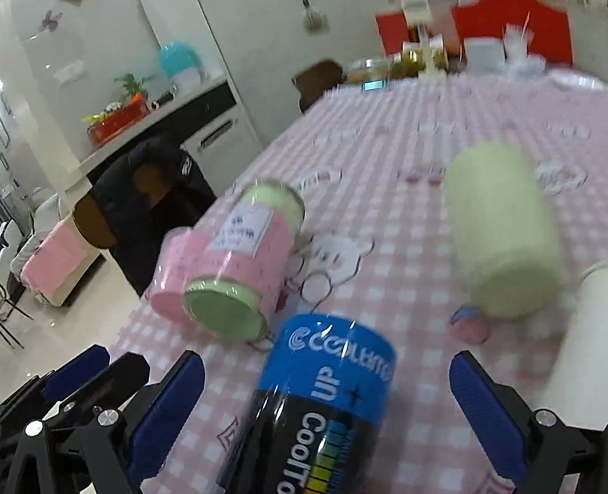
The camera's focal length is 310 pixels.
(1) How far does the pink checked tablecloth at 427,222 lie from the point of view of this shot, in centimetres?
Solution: 25.9 centimetres
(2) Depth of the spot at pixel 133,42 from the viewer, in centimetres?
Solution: 114.9 centimetres
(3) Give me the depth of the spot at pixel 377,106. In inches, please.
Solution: 22.1 inches
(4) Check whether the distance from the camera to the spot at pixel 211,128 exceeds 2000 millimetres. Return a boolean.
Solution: false
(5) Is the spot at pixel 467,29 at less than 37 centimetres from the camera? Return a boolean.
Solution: false
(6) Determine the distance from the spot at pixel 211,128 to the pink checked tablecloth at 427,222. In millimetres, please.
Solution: 1300 millimetres
